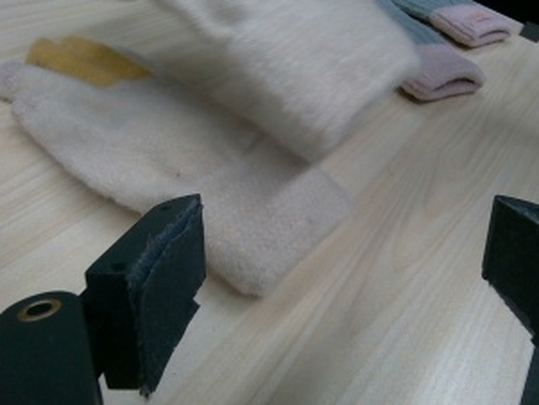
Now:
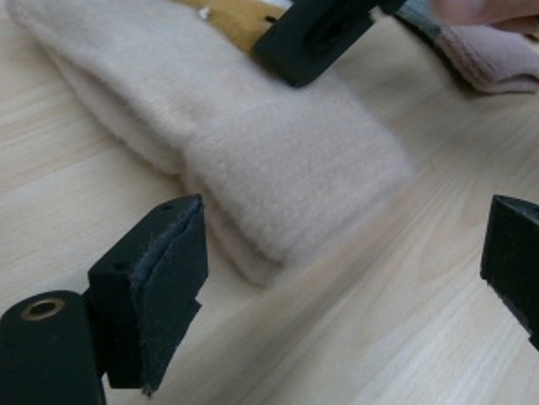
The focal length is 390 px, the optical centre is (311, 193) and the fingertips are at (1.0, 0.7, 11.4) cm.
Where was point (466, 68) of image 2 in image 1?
[406, 83]
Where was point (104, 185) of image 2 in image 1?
[102, 238]
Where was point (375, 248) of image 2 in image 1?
[350, 250]
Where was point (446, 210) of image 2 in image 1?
[409, 207]
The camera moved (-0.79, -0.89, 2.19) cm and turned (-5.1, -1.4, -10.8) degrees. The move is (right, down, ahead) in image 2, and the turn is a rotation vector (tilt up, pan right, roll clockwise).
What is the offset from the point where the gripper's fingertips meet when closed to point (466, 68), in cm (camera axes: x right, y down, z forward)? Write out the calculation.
In image 1: (406, 83)
Lens distortion: small
Without the rotation = (406, 83) rotated by (5.1, 1.4, 10.8) degrees = (442, 65)
Disparity in x = 442 - 466 = -24 px
Pixels from centre = 442 - 311 = 131 px
Depth = (focal length * move right - pixels from centre * move ahead) / disparity = (390 * (-0.79) - 131 * 2.19) / (-24) = (-308.1 - 286.89) / (-24) = -594.99 / (-24) = 24.8 cm
Right of the camera = (x - centre x) * depth / focal length = (466 - 311) * 24.8 / 390 = 9.9 cm
Down from the camera = (y - centre y) * depth / focal length = (68 - 193) * 24.8 / 390 = -7.9 cm
From the fingertips = (right, down, depth) - fingertips = (9.9, -7.9, 24.8) - (1.0, 0.7, 11.4) = (8.9, -8.6, 13.4) cm
Between the fingers? no
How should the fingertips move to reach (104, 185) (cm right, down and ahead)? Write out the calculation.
In image 1: (102, 238)
Lens distortion: small
Without the rotation = (102, 238) rotated by (5.1, 1.4, 10.8) degrees = (113, 165)
Disparity in y = 165 - 185 = -20 px
Pixels from centre = 165 - 193 = -28 px
Depth = (focal length * move down - pixels from centre * move ahead) / disparity = (390 * (-0.89) - (-28) * 2.19) / (-20) = (-347.1 - (-61.32)) / (-20) = -285.78 / (-20) = 14.3 cm
Right of the camera = (x - centre x) * depth / focal length = (104 - 311) * 14.3 / 390 = -7.6 cm
Down from the camera = (y - centre y) * depth / focal length = (185 - 193) * 14.3 / 390 = -0.3 cm
From the fingertips = (right, down, depth) - fingertips = (-7.6, -0.3, 14.3) - (1.0, 0.7, 11.4) = (-8.6, -1.0, 2.9) cm
Between the fingers? no
